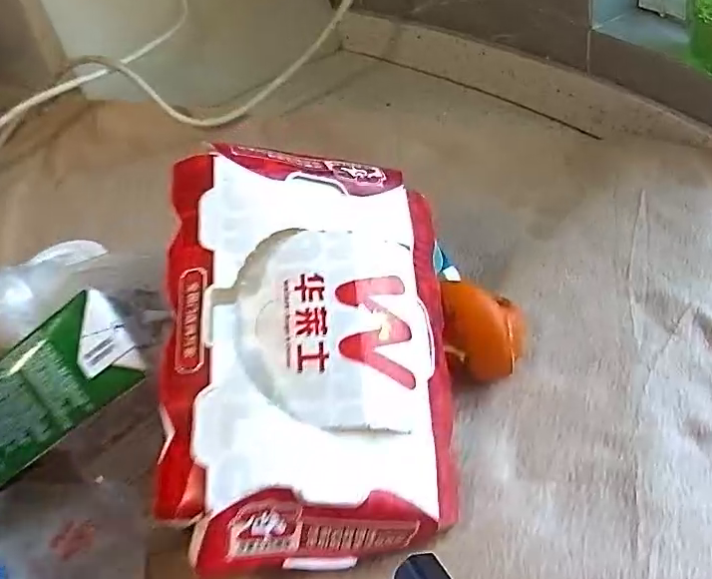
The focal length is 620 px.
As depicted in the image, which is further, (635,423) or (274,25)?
(274,25)

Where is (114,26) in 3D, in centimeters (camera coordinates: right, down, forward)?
(-18.4, -22.6, 44.9)

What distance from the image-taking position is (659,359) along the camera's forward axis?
25.6cm

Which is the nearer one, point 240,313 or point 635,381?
point 240,313

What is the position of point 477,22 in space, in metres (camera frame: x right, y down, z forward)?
(0.114, -0.231, 0.492)

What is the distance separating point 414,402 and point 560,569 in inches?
3.11

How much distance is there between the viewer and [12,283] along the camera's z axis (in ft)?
0.790

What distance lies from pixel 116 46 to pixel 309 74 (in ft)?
0.617

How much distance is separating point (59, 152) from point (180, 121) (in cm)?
11.9

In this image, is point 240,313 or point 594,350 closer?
point 240,313

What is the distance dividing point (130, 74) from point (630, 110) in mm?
367

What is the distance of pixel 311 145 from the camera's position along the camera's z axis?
431 millimetres

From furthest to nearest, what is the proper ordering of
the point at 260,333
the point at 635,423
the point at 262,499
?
the point at 635,423
the point at 260,333
the point at 262,499

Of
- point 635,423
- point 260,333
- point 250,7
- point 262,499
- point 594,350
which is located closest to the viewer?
point 262,499

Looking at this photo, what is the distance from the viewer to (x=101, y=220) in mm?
396

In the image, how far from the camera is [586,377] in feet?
0.831

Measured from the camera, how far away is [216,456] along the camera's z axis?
0.564ft

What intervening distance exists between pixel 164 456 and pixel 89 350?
0.165 feet

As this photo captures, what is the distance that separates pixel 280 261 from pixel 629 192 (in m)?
0.253

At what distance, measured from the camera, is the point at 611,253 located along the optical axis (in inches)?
12.38

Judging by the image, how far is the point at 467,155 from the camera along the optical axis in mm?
407

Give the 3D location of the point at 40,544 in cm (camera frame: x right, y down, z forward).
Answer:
(-12.3, 10.0, 20.5)

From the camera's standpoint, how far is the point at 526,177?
0.385 metres
